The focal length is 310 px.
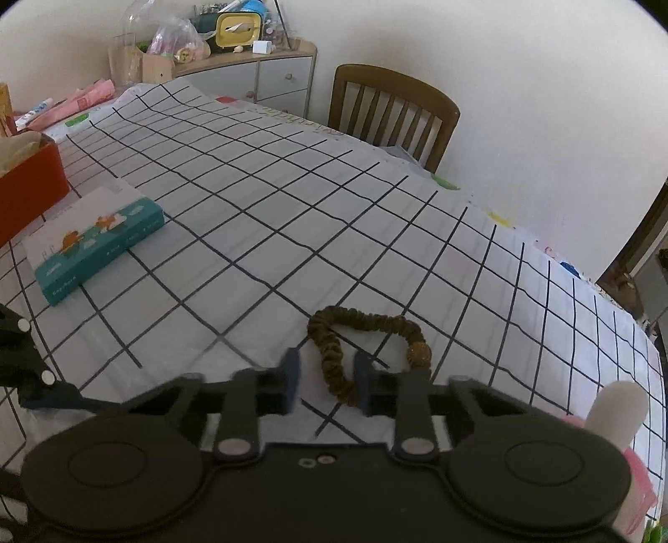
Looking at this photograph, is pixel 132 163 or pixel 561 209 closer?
pixel 132 163

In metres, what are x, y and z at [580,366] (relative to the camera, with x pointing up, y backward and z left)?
(-0.070, -0.195, -0.218)

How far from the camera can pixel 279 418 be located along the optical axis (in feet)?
0.482

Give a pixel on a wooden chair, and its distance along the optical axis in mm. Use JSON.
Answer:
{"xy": [393, 109], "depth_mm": 869}

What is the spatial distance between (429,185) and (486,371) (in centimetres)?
22.7

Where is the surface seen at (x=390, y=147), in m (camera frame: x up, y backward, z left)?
(0.413, -0.861, -0.188)

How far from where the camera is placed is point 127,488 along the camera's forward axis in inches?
1.41

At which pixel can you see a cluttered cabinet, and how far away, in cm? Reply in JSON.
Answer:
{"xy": [259, 70], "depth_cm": 73.5}

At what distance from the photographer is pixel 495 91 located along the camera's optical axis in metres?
0.698

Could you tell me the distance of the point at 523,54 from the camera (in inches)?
22.62

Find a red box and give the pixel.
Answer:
(28, 189)

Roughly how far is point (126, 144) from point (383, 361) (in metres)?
0.401

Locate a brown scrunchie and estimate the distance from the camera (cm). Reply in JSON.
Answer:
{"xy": [367, 320], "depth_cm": 18.9}

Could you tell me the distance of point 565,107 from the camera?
1.968 ft

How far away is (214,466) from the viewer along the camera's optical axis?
4.9cm

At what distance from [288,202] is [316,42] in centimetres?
99.8

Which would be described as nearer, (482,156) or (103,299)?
(103,299)

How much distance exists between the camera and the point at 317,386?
0.532 ft

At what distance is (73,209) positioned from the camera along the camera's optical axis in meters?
0.192

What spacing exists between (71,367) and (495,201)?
3.665ft

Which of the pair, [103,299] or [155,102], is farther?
[155,102]
